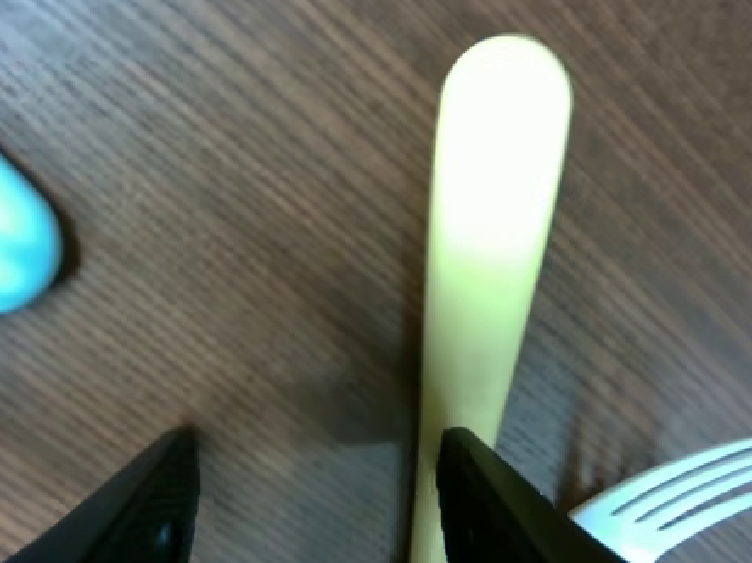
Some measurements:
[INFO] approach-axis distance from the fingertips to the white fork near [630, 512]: 1 cm
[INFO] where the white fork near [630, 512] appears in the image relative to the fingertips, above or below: below
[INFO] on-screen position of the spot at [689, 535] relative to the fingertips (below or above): below
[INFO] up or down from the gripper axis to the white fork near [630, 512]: down
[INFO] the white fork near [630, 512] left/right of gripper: right
